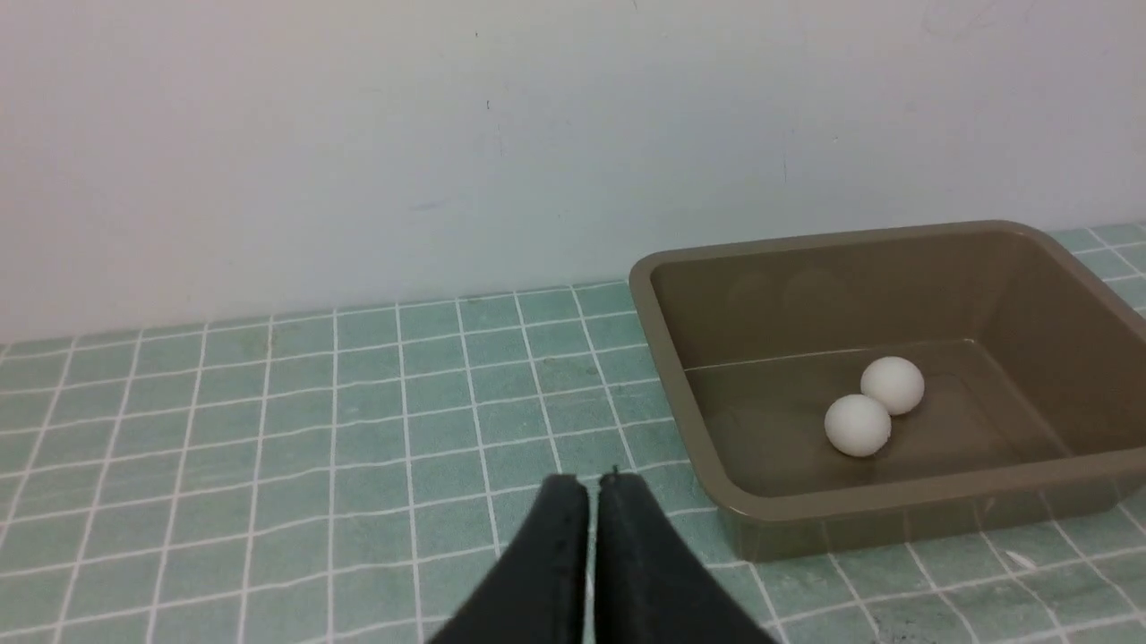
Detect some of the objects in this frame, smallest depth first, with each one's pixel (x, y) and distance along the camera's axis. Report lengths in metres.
white ball: [856, 425], 0.514 m
white ball: [895, 383], 0.544 m
brown open box: [1033, 408], 0.562 m

